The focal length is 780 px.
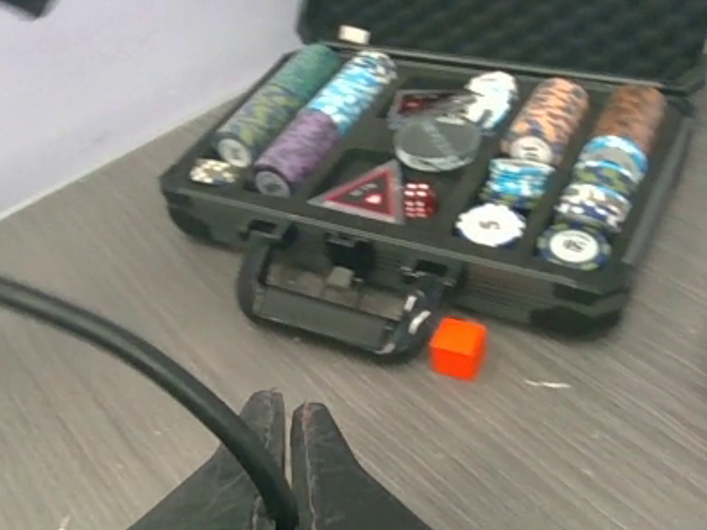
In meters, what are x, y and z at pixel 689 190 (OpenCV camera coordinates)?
(0.238, -0.052, 0.572)

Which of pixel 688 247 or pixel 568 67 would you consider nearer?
pixel 688 247

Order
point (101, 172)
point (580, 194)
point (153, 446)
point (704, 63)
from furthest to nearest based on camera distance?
point (101, 172) > point (704, 63) > point (580, 194) > point (153, 446)

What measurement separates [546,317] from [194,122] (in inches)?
15.84

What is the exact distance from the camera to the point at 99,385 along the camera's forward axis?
49.5 cm

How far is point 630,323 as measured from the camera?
0.485m

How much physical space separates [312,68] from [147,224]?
0.183m

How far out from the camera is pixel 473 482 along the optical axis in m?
0.414

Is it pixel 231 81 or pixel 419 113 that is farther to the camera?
pixel 231 81

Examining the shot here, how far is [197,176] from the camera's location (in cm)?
56.1

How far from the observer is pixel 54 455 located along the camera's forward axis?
17.97 inches

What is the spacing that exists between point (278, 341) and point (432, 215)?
0.428ft

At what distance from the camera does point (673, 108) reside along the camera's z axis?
1.814 ft

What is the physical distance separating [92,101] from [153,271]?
0.830 ft

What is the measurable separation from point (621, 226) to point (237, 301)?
0.254 m

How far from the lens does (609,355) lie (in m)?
0.468

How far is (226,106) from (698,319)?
46.9cm

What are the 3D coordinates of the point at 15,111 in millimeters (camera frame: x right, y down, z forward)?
(-309, -139, 698)

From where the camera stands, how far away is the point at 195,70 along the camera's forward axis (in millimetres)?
795

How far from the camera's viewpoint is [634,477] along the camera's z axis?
0.406 meters

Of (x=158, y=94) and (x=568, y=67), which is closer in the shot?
(x=568, y=67)

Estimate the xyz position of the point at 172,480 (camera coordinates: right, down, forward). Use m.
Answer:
(-0.105, 0.125, 0.434)

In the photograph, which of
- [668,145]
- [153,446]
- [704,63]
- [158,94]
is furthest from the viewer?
[158,94]
